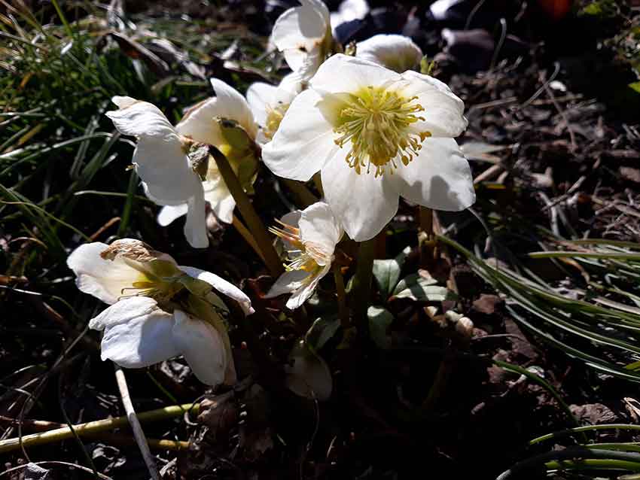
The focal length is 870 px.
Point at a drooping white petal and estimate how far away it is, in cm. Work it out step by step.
Location: (156, 151)
Edges: (126, 97), (184, 202)
Apparent size = √((184 − 126)² + (202 − 97)²) = 120 px
Actual size ≈ 4.1 cm
Depth = focal length × actual size / apparent size = 870 × 4.1 / 120 = 29.7 cm
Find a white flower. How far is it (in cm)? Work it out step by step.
Location: (373, 143)
Edges: (283, 120), (468, 165)
Apparent size = √((468 − 283)² + (165 − 120)²) = 190 px
Actual size ≈ 6.5 cm
Depth = focal length × actual size / apparent size = 870 × 6.5 / 190 = 29.8 cm
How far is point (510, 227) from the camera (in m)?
0.396
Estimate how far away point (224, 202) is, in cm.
33.5
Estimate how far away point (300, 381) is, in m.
0.306
